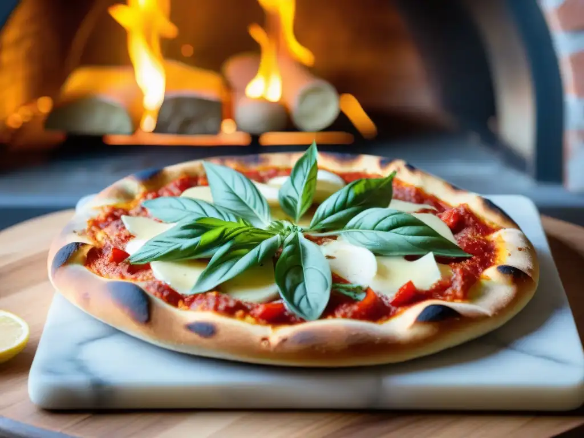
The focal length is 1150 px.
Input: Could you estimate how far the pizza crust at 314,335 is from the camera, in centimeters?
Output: 63
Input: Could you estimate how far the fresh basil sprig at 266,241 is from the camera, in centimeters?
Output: 69
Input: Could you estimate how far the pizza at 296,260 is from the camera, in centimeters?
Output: 67
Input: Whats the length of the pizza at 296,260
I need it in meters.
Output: 0.30
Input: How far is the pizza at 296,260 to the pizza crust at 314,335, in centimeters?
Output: 6
